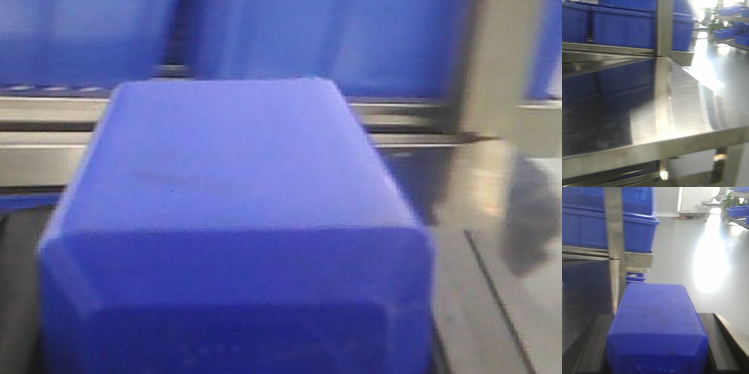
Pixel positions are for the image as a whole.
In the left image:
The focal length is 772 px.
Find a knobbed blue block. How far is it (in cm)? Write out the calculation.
Pixel: (235, 300)
Opposite edges: (41, 296), (430, 296)
Size in the image = 430 − 41 = 389 px
Physical size ≈ 4.1 cm
Depth = focal length × physical size ÷ size in the image = 772 × 4.1 ÷ 389 = 8.1 cm
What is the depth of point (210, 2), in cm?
80.2
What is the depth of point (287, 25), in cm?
77.4
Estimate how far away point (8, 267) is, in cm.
9.9
